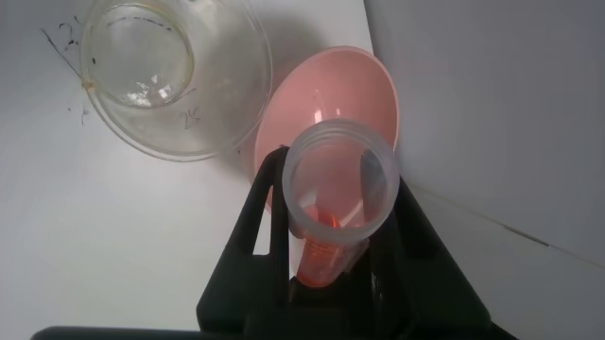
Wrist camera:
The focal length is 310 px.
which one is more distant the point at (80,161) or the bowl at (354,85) bowl at (354,85)
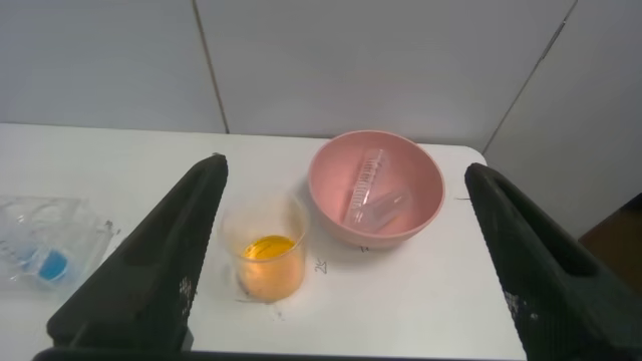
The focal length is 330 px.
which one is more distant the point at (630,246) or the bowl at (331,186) point at (630,246)
